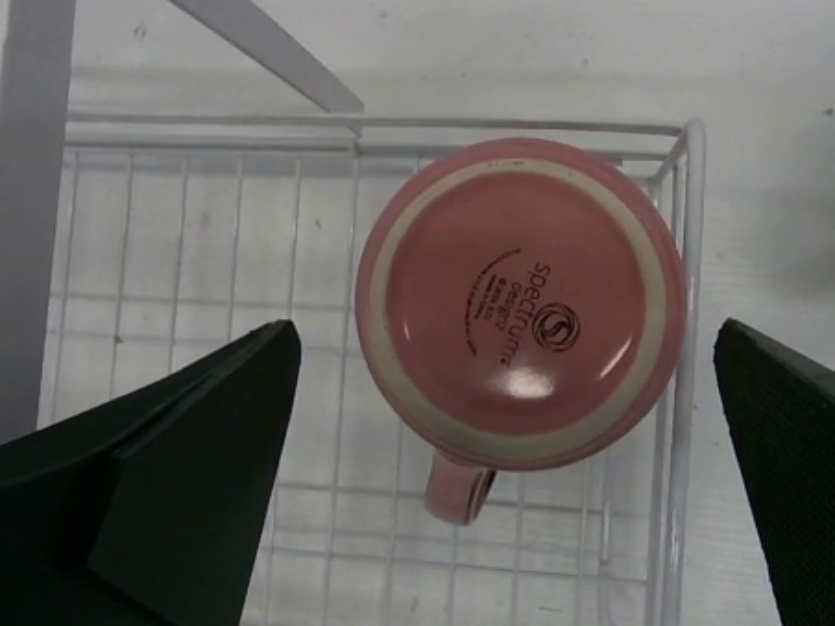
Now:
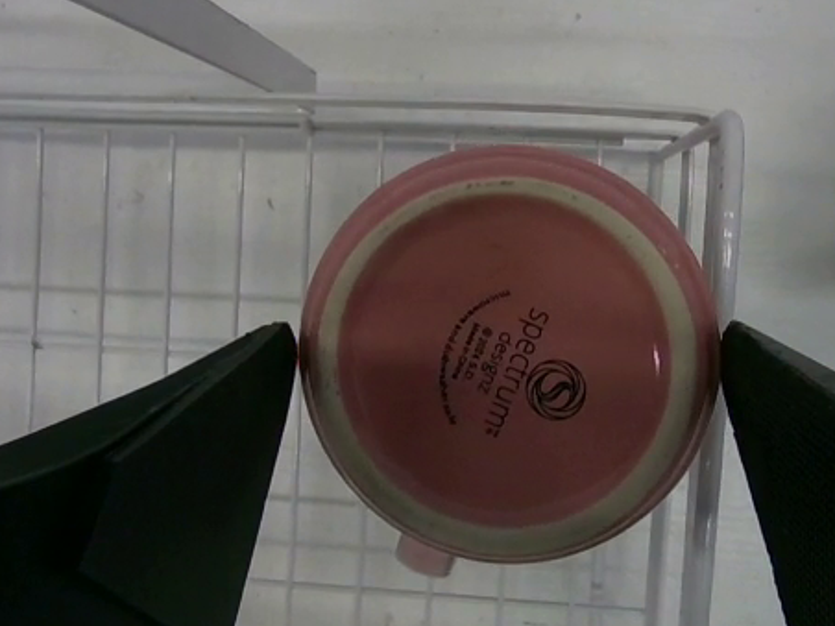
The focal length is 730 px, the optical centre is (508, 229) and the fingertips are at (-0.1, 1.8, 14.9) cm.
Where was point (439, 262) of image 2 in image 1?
[464, 225]
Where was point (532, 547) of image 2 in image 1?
[538, 453]
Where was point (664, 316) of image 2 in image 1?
[640, 269]
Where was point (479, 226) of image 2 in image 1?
[496, 197]
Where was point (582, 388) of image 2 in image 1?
[577, 326]
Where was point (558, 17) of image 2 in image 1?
[569, 62]
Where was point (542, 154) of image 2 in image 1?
[546, 143]
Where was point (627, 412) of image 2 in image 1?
[611, 346]
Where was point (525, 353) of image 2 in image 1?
[532, 298]
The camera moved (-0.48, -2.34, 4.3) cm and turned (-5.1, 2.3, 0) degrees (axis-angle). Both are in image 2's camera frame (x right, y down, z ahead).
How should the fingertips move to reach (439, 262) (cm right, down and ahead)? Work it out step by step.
Match in image 1: (464, 225)
Lens distortion: small
Without the rotation = (464, 225) rotated by (5.1, -2.3, 0) degrees = (434, 160)
Shift in y = 160 - 262 = -102 px
Pixels from centre = 160 - 229 = -69 px
Depth = (focal length * move down - pixels from centre * move ahead) / shift = (730 * (-2.34) - (-69) * 4.3) / (-102) = (-1708.2 - (-296.7)) / (-102) = -1411.5 / (-102) = 13.8 cm
Right of the camera = (x - centre x) * depth / focal length = (439 - 508) * 13.8 / 730 = -1.3 cm
Down from the camera = (y - centre y) * depth / focal length = (262 - 229) * 13.8 / 730 = 0.6 cm
Offset = (right, down, depth) - fingertips = (-1.3, 0.6, 13.8) - (-0.1, 1.8, 14.9) = (-1.2, -1.2, -1.1) cm
Between the fingers? maybe
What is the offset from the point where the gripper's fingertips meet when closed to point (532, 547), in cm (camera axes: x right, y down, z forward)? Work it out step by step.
Match in image 1: (538, 453)
Lens distortion: small
Without the rotation = (538, 453) rotated by (5.1, -2.3, 0) degrees = (508, 383)
Shift in y = 383 - 547 = -164 px
Pixels from centre = 383 - 229 = 154 px
Depth = (focal length * move down - pixels from centre * move ahead) / shift = (730 * (-2.34) - 154 * 4.3) / (-164) = (-1708.2 - 662.2) / (-164) = -2370.4 / (-164) = 14.5 cm
Right of the camera = (x - centre x) * depth / focal length = (532 - 508) * 14.5 / 730 = 0.5 cm
Down from the camera = (y - centre y) * depth / focal length = (547 - 229) * 14.5 / 730 = 6.3 cm
Offset = (right, down, depth) - fingertips = (0.5, 6.3, 14.5) - (-0.1, 1.8, 14.9) = (0.6, 4.5, -0.4) cm
Between the fingers? no
